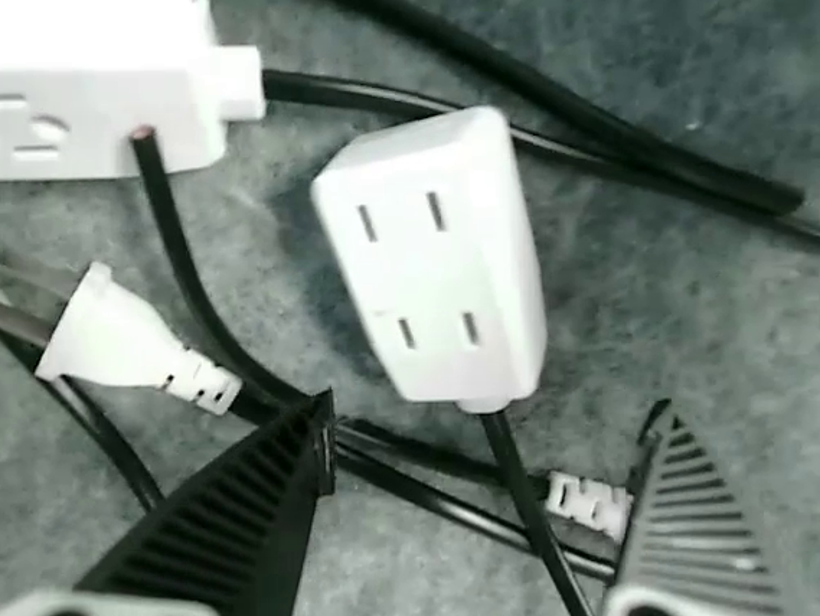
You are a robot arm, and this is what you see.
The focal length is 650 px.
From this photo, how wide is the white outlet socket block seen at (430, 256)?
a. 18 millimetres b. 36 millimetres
b
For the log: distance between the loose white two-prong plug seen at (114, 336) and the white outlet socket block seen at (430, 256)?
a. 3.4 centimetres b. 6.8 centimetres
b
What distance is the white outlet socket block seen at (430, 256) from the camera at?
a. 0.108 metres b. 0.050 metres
a
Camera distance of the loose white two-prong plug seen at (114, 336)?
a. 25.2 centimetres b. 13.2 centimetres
b
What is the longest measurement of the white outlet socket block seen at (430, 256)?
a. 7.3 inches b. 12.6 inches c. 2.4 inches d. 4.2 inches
c
